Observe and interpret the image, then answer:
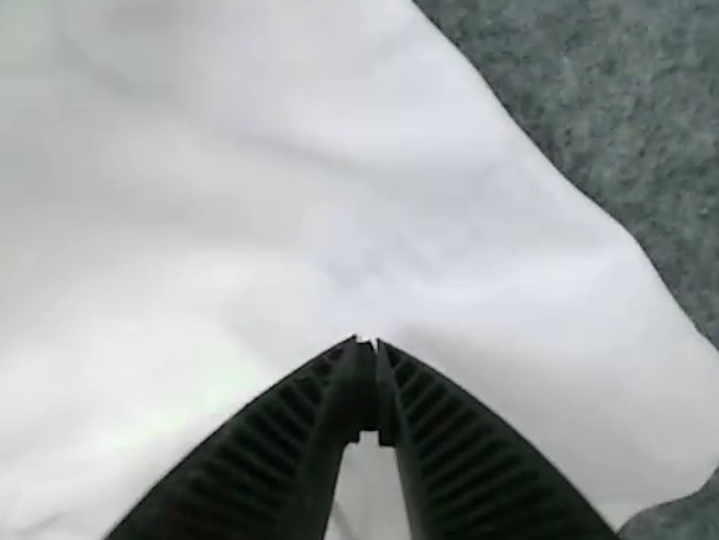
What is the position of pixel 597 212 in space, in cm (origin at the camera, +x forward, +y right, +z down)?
(14.8, 5.4, -1.3)

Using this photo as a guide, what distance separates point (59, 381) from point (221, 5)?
0.091 m

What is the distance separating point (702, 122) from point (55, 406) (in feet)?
0.521

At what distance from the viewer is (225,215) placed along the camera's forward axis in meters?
0.149

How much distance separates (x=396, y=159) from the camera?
145 mm

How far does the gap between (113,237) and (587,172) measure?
106 mm

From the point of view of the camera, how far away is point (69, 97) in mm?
146

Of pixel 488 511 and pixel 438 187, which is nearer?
pixel 488 511

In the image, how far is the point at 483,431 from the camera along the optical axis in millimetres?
103

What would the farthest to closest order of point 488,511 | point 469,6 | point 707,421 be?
point 707,421, point 469,6, point 488,511

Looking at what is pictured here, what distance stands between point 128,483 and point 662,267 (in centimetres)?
13.5

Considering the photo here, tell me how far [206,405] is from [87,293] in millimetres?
37

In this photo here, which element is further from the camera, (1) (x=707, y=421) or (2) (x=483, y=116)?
(1) (x=707, y=421)

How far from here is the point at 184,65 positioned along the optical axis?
14.3 centimetres

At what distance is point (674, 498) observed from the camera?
0.167m

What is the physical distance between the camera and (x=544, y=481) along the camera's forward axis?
9.2 centimetres

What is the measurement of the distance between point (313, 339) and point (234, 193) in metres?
0.038

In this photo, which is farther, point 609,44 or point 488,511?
point 609,44

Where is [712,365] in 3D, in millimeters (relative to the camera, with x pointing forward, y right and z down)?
(159, 86, 23)

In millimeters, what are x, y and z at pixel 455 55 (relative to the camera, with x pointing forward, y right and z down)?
(139, 20, -45)

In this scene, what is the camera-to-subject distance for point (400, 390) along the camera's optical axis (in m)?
0.116

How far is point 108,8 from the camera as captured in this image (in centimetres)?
14.1

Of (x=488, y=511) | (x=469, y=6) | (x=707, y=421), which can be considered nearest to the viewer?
(x=488, y=511)
